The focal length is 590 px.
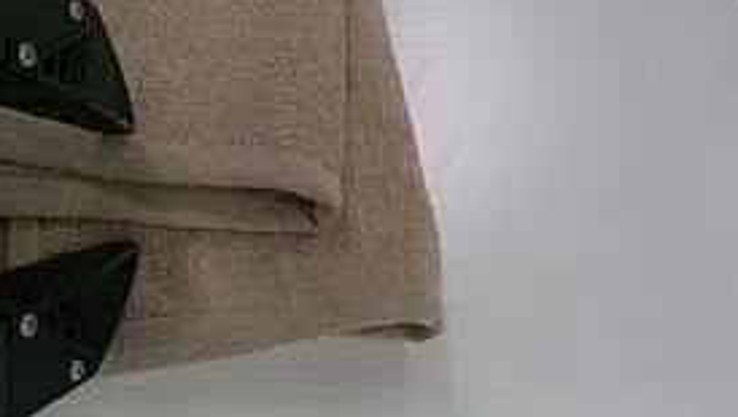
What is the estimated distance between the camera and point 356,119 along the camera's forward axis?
24.7 cm

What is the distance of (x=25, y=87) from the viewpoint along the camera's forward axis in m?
0.147

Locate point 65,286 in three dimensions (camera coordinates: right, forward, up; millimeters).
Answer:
(-81, 152, -21)

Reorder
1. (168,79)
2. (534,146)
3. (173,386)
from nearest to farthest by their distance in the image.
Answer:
(173,386), (168,79), (534,146)

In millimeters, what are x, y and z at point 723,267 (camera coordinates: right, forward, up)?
(191, 326, -32)

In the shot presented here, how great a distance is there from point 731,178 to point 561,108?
0.398 feet

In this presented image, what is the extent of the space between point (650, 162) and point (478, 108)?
11.4cm

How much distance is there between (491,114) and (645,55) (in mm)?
157

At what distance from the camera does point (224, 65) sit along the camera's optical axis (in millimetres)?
232

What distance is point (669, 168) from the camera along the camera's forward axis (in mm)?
350

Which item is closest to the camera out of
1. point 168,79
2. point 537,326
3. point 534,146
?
point 168,79

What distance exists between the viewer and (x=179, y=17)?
0.236 m

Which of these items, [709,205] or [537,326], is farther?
[709,205]

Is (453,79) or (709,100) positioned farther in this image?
(709,100)

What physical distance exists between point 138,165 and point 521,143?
7.75 inches

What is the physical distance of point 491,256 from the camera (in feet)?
0.882

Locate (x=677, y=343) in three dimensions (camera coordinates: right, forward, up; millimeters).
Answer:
(146, 287, -64)

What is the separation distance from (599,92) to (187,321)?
282mm

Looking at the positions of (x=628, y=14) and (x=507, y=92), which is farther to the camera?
(x=628, y=14)

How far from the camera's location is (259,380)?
20.0 centimetres

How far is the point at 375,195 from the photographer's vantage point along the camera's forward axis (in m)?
0.232

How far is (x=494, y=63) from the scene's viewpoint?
33.5 centimetres

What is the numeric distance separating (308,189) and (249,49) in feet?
0.234
